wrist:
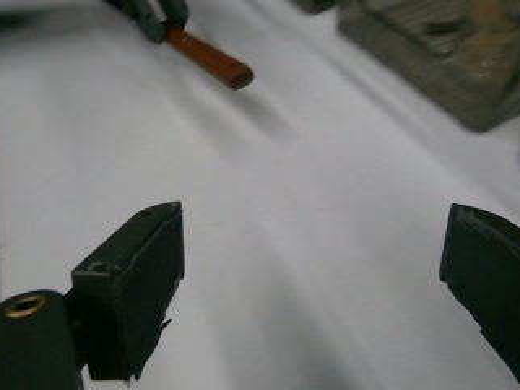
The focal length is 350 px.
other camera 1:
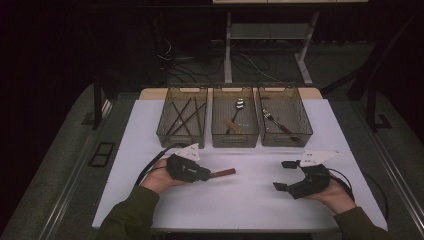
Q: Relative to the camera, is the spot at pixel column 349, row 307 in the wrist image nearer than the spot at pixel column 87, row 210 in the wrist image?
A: yes
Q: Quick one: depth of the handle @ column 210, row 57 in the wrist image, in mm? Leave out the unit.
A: 207
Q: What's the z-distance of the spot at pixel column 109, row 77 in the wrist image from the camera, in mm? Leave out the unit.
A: 280
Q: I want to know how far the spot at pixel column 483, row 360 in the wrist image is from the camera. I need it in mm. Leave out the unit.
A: 130
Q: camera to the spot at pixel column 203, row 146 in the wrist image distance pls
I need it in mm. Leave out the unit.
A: 219
